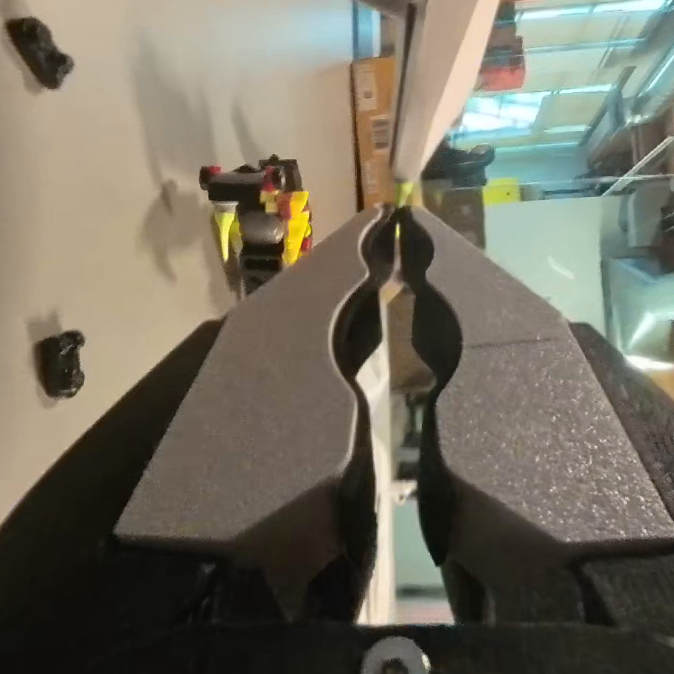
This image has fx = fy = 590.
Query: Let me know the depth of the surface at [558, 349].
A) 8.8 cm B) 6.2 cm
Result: A
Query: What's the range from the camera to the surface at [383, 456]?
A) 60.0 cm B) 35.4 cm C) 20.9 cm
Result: A
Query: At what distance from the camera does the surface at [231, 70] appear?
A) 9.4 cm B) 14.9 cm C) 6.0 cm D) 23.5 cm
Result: D
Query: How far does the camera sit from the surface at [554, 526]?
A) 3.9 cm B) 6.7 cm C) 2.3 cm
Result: B
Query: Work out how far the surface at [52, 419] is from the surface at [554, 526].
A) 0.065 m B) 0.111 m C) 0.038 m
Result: B
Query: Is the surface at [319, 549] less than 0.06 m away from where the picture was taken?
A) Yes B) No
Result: B
